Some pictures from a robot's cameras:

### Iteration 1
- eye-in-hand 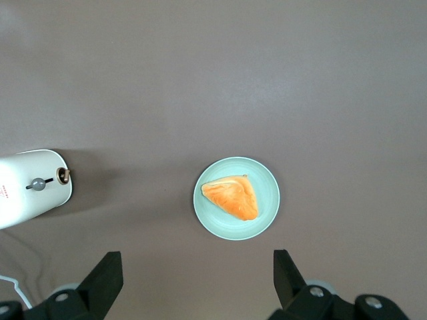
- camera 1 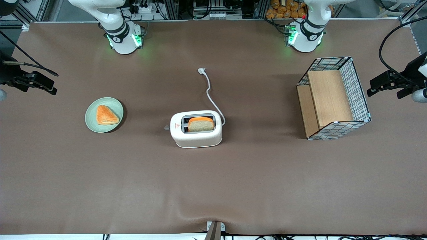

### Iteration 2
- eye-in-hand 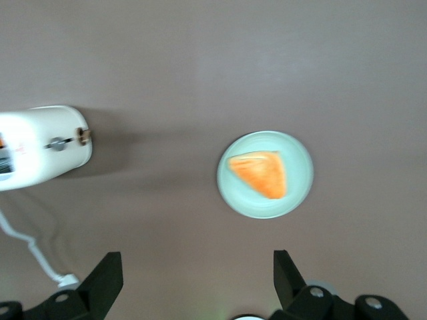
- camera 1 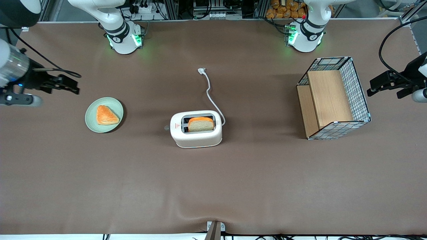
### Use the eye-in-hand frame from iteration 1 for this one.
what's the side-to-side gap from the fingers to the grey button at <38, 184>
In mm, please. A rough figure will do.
Left: 317 mm.

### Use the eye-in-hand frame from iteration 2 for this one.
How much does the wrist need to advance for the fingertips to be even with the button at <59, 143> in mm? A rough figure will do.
282 mm.

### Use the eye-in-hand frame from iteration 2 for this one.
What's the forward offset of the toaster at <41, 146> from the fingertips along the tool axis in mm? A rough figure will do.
266 mm.

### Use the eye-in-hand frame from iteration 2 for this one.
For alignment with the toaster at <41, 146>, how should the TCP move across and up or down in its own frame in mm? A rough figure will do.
Left: 278 mm, up: 43 mm.

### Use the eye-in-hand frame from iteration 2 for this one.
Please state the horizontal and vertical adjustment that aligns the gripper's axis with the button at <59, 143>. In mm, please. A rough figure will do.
Left: 256 mm, up: 46 mm.

